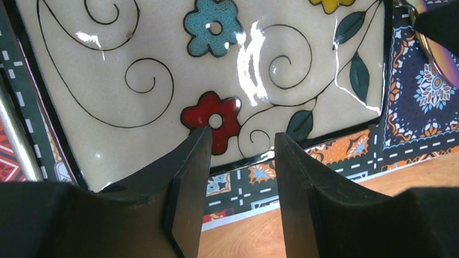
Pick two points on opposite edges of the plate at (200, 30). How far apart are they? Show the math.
Actual size ≈ 21.3 cm
Edges: (29, 62), (385, 62)
Size in pixels = 385 − 29 = 356 px
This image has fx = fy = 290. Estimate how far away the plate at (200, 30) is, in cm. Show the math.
Distance = focal length × actual size ÷ size in pixels = 290 × 21.3 ÷ 356 = 17.4 cm
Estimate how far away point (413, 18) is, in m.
0.21
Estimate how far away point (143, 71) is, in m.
0.16
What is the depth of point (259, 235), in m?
0.24
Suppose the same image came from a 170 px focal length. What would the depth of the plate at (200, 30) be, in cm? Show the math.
Distance = focal length × actual size ÷ size in pixels = 170 × 21.3 ÷ 356 = 10.2 cm
